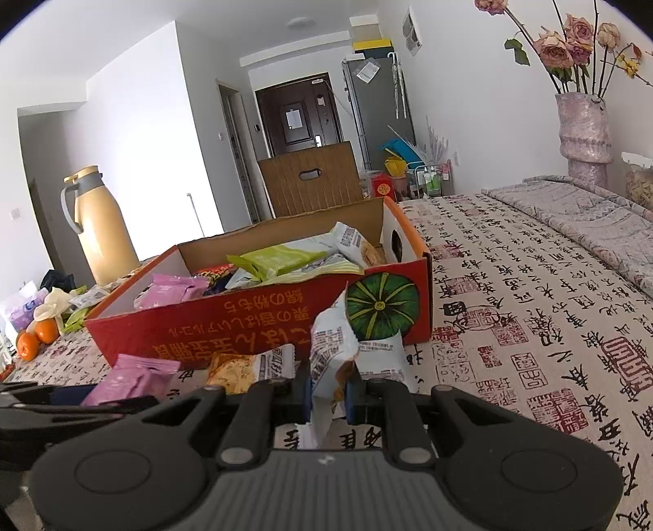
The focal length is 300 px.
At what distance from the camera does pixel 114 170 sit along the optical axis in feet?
8.146

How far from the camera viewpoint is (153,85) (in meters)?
2.068

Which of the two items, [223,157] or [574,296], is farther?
[223,157]

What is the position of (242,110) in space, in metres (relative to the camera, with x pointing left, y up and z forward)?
(1.168, 2.539, 3.501)

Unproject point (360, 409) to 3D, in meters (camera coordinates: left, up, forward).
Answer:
(-0.010, -0.035, 0.089)

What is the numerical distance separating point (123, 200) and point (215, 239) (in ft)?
10.349

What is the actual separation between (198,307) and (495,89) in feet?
4.392

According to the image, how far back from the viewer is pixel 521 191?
1.749 feet

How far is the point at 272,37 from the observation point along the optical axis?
294.5 cm

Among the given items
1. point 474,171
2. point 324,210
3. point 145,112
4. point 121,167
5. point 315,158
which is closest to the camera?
point 324,210

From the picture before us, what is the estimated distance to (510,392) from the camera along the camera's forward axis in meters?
0.160

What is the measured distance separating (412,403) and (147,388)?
0.195 m

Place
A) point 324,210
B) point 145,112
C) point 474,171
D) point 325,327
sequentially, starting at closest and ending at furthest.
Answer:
1. point 325,327
2. point 324,210
3. point 474,171
4. point 145,112

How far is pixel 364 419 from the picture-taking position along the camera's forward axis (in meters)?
0.090

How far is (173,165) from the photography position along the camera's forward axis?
2480 mm

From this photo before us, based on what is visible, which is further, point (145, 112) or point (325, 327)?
point (145, 112)

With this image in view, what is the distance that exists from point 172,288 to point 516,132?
3.985 feet

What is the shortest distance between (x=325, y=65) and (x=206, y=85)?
6.852ft

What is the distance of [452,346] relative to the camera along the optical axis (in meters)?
0.213

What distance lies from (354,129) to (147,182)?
307.8 centimetres

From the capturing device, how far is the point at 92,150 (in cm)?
235.3

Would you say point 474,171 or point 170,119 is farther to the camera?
point 170,119

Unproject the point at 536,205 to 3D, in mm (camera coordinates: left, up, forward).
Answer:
(-379, 163, 439)
